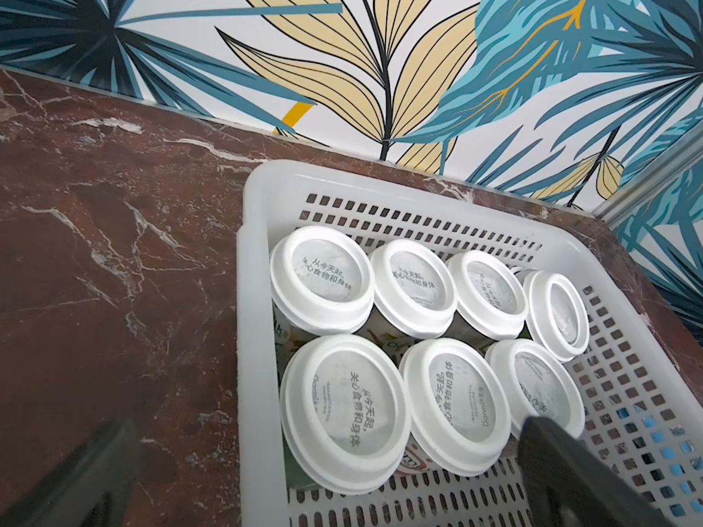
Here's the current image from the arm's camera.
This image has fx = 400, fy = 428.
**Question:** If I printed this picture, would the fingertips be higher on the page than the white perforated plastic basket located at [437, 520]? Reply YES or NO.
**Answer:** YES.

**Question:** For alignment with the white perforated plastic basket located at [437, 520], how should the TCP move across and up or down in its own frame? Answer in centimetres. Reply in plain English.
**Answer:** To line the gripper up with the white perforated plastic basket located at [437, 520] in its own frame, it should move 7.3 cm right and 20.6 cm down.

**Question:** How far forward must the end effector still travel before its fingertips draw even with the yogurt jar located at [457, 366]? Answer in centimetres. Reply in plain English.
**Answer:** Looking down the gripper's axis, the fingertips are behind the yogurt jar located at [457, 366] by 12.4 cm.

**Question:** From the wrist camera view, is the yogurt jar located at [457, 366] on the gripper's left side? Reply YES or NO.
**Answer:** NO

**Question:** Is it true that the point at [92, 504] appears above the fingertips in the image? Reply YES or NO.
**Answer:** NO.

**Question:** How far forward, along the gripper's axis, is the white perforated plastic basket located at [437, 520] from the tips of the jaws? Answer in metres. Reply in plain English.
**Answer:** The forward offset of the white perforated plastic basket located at [437, 520] from the gripper's fingertips along the gripper's pointing direction is 0.087 m.

